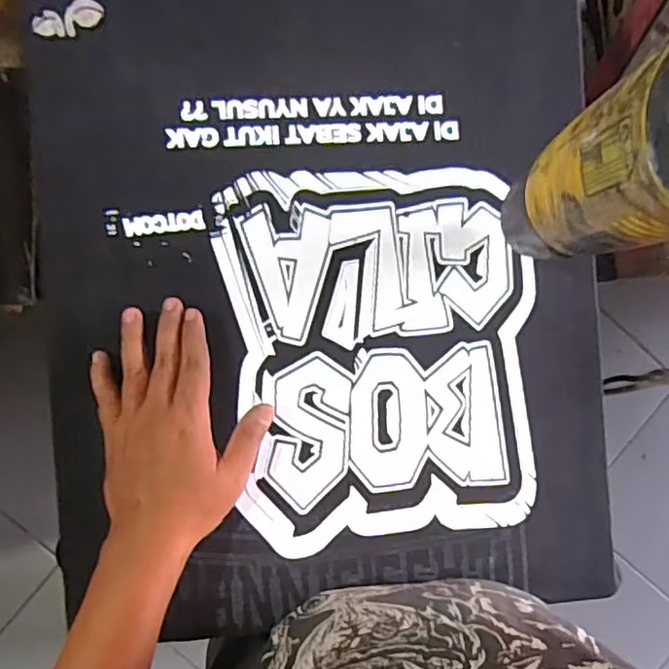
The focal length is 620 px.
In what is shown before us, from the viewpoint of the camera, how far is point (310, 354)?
456mm

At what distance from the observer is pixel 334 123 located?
48.7 cm

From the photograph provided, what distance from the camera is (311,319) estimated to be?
18.14 inches

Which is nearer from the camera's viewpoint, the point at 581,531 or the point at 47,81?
the point at 581,531

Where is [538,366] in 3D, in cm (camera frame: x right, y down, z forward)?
(15.3, 2.7, 45.7)

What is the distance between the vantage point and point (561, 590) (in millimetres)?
424

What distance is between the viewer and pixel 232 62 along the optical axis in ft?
1.62

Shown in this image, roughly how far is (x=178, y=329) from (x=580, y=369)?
0.29 metres

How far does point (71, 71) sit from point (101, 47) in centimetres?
2.7

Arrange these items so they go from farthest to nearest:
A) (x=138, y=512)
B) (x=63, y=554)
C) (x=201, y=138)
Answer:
(x=201, y=138), (x=63, y=554), (x=138, y=512)

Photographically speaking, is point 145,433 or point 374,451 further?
point 374,451

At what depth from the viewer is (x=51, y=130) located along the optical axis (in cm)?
48.3

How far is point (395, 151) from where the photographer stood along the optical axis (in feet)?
1.60

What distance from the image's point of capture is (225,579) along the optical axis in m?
0.42

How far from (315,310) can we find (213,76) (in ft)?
0.59

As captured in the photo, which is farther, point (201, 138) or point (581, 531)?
point (201, 138)

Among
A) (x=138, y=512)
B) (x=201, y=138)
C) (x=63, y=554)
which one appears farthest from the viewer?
(x=201, y=138)

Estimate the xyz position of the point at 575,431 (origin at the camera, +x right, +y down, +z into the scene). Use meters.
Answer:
(0.181, 0.075, 0.449)

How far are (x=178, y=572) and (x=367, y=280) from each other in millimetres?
243

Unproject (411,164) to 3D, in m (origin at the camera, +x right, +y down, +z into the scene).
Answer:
(0.059, -0.118, 0.485)

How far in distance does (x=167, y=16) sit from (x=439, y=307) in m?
0.28

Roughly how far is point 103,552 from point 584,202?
1.120ft

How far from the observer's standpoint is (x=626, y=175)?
0.848 ft
